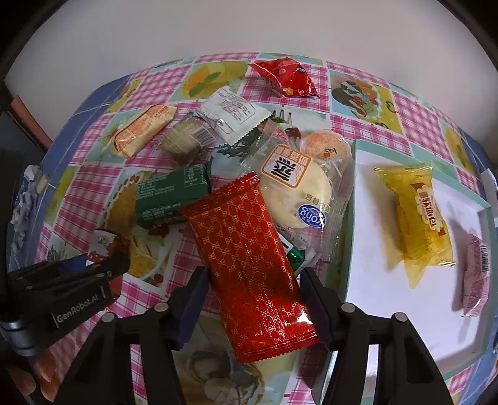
I need the width of the long red wrapper. Answer in cm. -> 4.9 centimeters or so.
Tell me how far it is between the yellow packet located at (417,215) and the green packet located at (171,196). Answer in cm. -> Straight line: 20.3 centimeters.
What depth does the camera see the green packet located at (171,196) at? Answer in cm. -> Depth: 14.9 centimeters.
